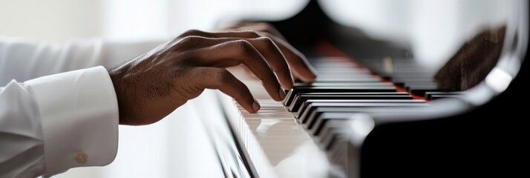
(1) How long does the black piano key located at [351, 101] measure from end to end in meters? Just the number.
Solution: 0.090
